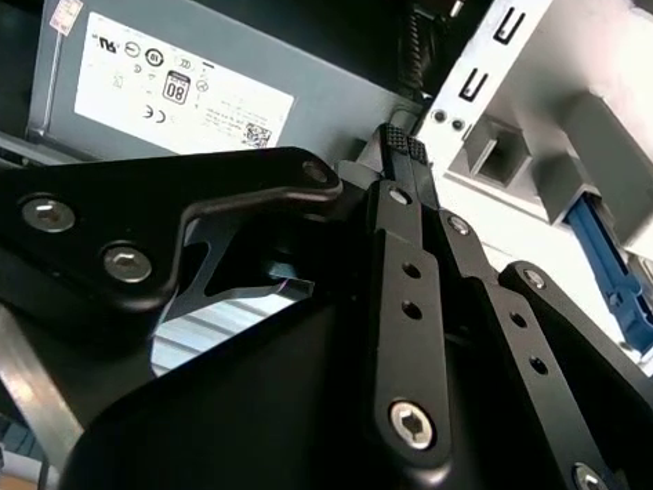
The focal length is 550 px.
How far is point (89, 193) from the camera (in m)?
0.08
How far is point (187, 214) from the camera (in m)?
0.09
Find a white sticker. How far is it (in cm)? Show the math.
Location: (142, 86)
Edges: (82, 61), (276, 142)
Size in pixels = √((276 - 82)² + (142 - 61)²) = 210 px
True size ≈ 7.8 cm
Distance = focal length × true size / size in pixels = 550 × 7.8 / 210 = 20.4 cm
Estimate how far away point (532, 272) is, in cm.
12.1
